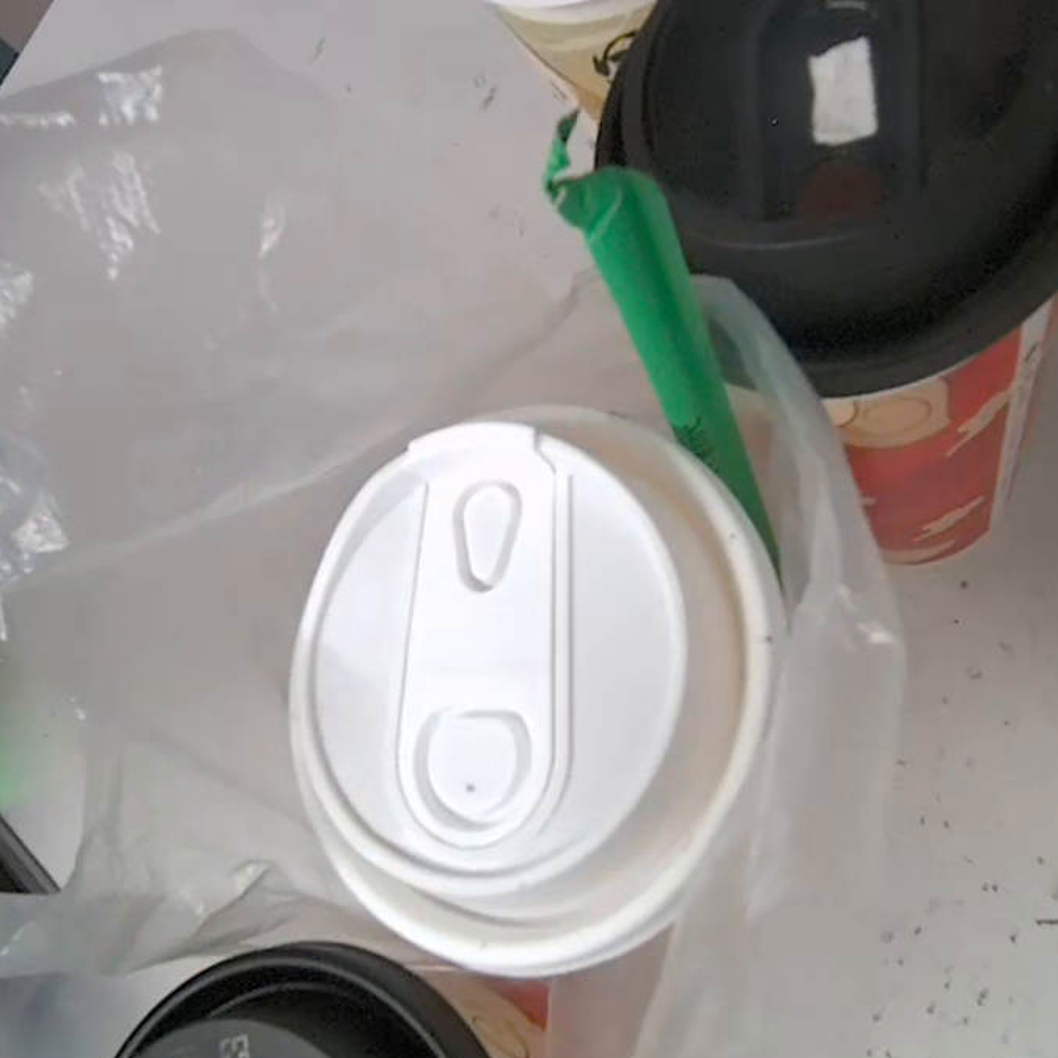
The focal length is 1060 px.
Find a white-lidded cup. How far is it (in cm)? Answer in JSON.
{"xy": [530, 698], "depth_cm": 16.5}
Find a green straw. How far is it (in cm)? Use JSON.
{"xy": [613, 202], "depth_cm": 13.6}
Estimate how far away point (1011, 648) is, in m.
0.311
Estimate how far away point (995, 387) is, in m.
0.200
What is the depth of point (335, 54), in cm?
47.0
